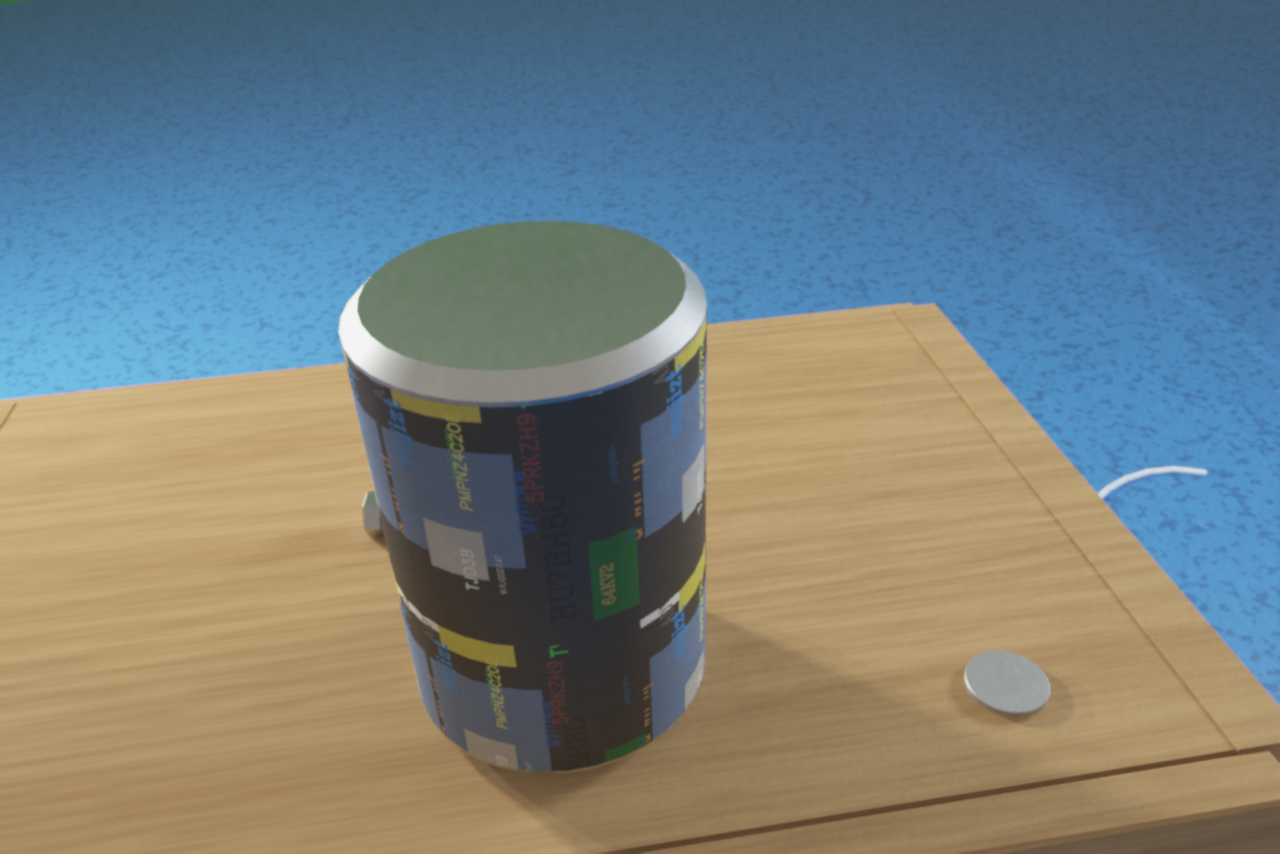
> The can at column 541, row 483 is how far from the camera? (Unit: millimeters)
191
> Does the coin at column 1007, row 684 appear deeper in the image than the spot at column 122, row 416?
no
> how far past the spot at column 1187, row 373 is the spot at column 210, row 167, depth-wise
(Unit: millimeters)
500
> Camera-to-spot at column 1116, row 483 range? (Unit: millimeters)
751
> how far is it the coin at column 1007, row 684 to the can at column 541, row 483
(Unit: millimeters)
139
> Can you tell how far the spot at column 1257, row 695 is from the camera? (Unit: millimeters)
254
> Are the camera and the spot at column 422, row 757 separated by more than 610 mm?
no
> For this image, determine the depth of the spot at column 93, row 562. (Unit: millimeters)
311
